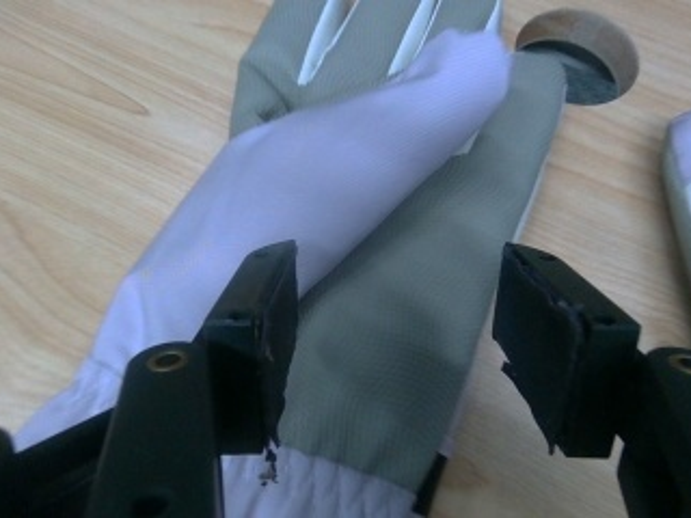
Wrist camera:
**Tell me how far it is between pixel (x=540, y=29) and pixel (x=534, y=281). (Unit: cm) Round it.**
16 centimeters

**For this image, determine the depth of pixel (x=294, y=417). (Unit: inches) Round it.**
4 inches

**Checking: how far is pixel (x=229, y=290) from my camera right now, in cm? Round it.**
8 centimeters

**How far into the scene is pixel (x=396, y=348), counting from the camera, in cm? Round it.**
12 centimeters

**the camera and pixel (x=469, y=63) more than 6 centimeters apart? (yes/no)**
Yes

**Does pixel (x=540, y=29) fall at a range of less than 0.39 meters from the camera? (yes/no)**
Yes

